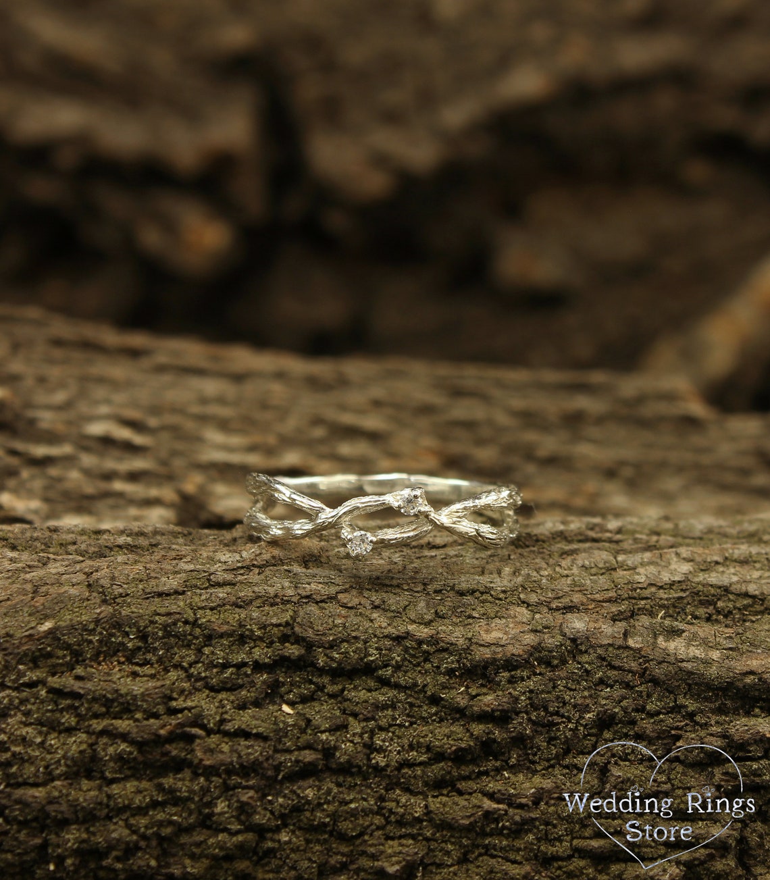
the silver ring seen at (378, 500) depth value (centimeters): 8.0
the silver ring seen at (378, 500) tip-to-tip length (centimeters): 1.9
